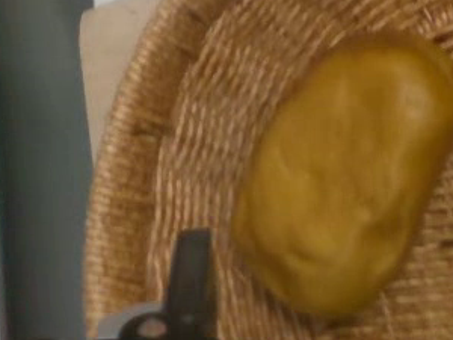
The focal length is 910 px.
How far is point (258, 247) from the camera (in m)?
0.273
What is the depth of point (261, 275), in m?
0.278
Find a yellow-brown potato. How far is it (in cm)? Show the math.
Pixel: (352, 151)
Edges: (288, 303), (401, 35)
Apparent span = √((401 − 288)² + (303 − 35)²) = 291 px
Physical span ≈ 8.8 cm
Distance = focal length × physical span / apparent span = 910 × 8.8 / 291 = 27.5 cm
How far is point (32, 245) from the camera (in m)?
0.572
